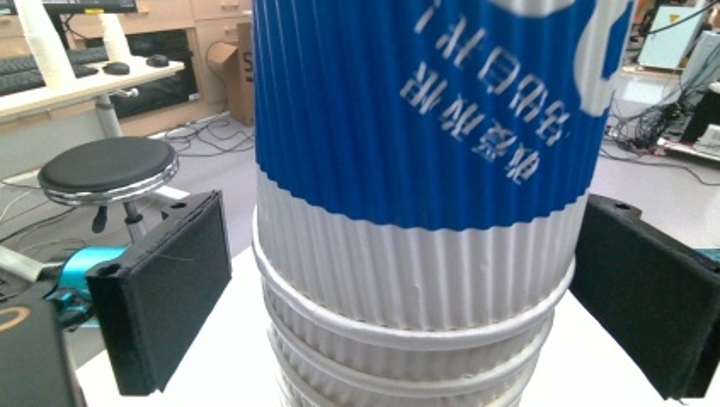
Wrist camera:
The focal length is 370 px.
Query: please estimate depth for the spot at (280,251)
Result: 7 cm.
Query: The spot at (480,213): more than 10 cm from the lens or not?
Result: No.
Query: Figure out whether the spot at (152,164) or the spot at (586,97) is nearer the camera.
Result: The spot at (586,97).
